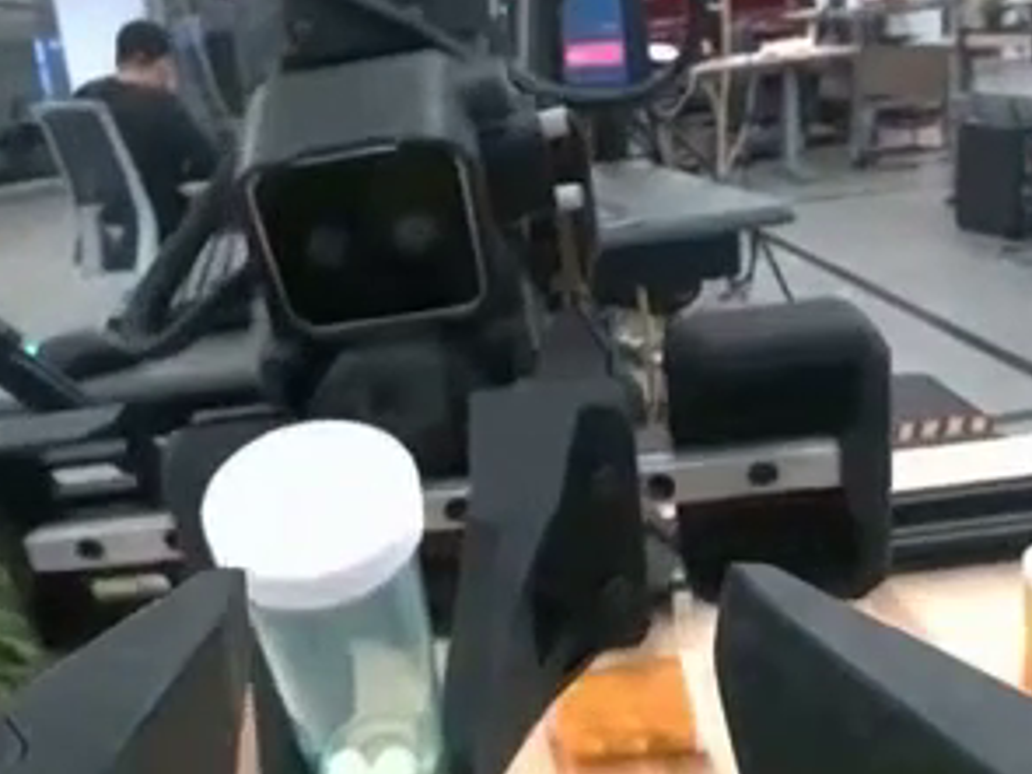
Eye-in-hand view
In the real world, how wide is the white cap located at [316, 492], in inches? About 1.1 inches
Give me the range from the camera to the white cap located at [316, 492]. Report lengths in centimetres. About 14.1 centimetres
